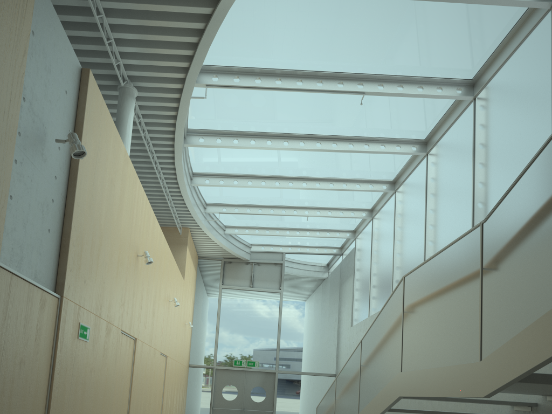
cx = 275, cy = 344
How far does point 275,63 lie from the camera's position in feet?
20.9

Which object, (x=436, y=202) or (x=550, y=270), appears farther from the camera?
(x=436, y=202)

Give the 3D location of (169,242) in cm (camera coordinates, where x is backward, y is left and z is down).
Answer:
(-1182, 275, -263)

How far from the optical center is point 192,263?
13347 mm

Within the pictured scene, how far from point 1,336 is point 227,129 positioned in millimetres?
6395

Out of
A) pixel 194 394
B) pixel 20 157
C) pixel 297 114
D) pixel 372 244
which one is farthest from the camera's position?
pixel 194 394

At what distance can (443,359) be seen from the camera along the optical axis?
3726 mm

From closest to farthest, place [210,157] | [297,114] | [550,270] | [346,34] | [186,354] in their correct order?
[550,270] < [346,34] < [297,114] < [210,157] < [186,354]

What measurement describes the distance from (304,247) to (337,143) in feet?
22.4

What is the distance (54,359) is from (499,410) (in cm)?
493

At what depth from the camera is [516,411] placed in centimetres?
523

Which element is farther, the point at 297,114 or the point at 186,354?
the point at 186,354

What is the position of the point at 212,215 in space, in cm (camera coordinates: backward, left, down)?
(-1216, 168, -340)

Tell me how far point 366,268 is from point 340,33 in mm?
6852

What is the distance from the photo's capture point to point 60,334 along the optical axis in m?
3.82

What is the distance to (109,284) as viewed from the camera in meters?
5.14

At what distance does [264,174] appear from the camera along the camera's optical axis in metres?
9.88

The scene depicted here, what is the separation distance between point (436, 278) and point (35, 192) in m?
3.26

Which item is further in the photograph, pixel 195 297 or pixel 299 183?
pixel 195 297

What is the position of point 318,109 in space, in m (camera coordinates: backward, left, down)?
(-7.48, -0.69, -3.83)

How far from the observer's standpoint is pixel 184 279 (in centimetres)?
1175

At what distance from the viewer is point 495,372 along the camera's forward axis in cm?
295

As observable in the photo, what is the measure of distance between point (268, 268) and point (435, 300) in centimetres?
1141
